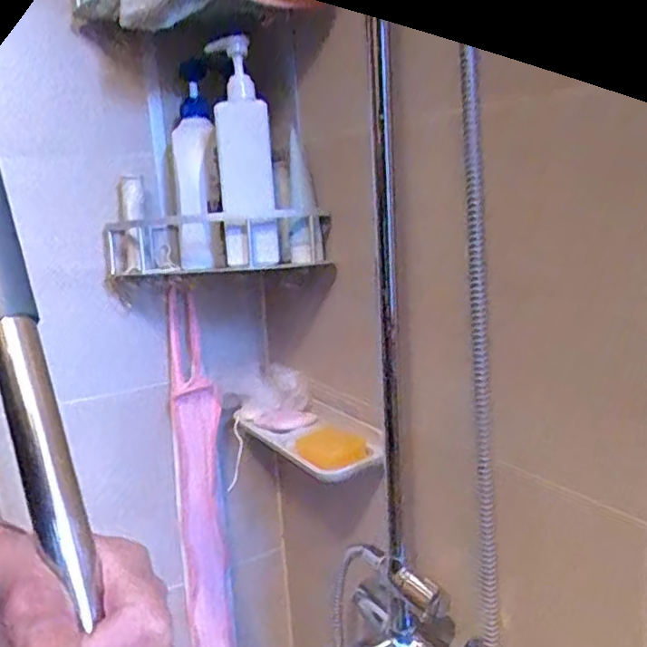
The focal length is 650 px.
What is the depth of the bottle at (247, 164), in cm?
72.7
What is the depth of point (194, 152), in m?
0.755
